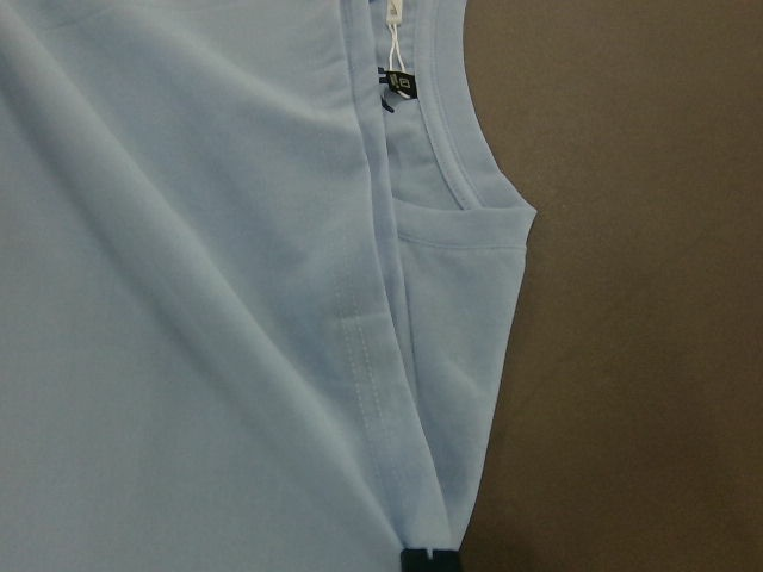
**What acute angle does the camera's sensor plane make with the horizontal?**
Approximately 25 deg.

